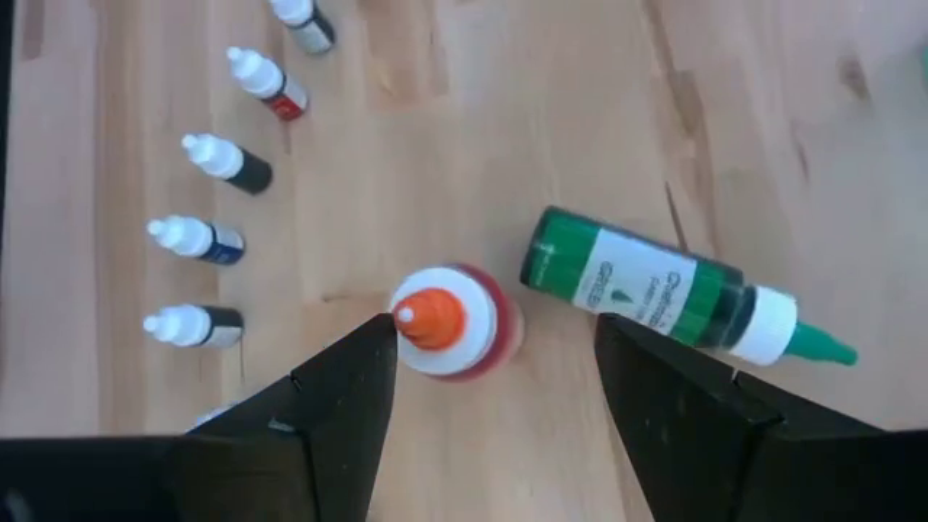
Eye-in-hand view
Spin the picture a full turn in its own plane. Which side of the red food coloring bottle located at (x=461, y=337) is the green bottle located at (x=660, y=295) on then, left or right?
right
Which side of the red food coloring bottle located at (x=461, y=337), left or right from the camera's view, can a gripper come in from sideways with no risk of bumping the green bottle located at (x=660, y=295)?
left
